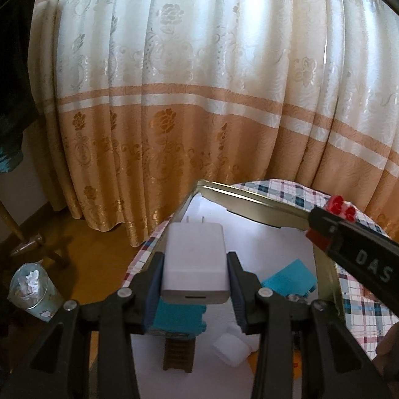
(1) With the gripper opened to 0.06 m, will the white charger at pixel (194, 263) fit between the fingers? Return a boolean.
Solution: true
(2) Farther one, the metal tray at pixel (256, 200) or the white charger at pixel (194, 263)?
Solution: The metal tray is deeper.
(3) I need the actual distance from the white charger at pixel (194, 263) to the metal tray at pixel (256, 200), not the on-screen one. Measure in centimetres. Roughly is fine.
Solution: approx 19 cm
